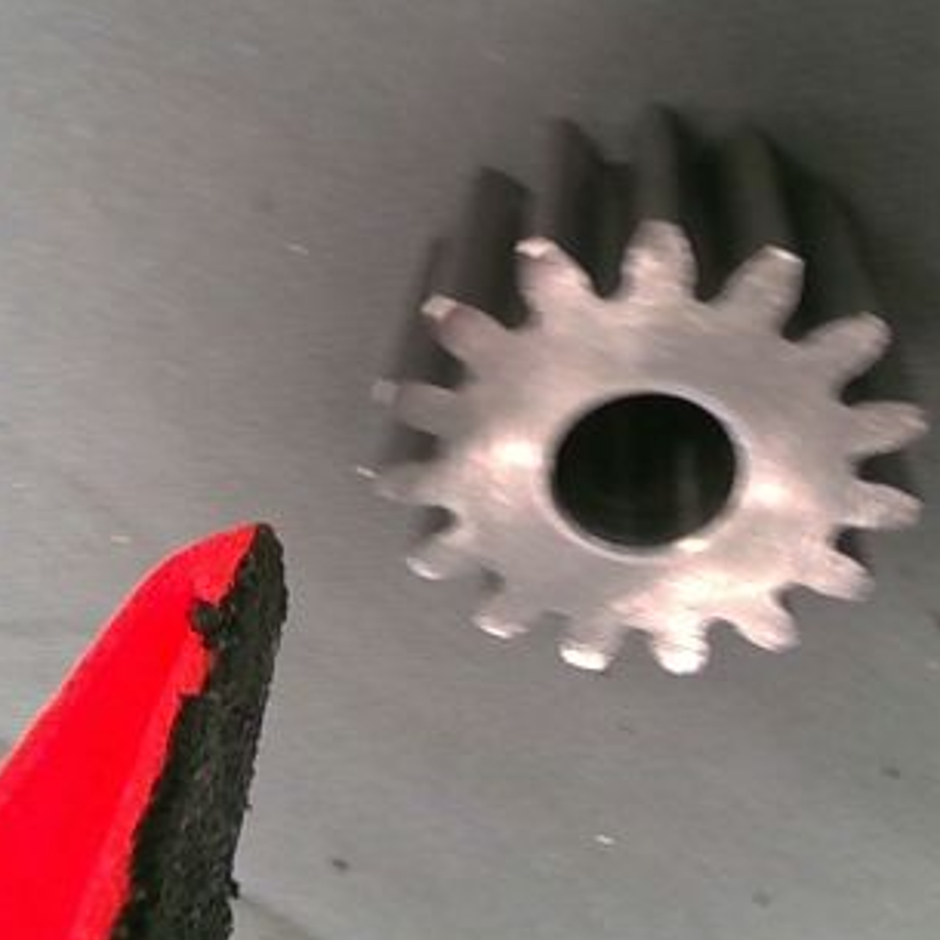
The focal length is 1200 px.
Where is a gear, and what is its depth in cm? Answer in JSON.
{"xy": [633, 442], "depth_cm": 10.0}
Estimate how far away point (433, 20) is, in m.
0.098
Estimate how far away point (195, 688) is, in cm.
7.6
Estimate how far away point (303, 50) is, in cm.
9.9
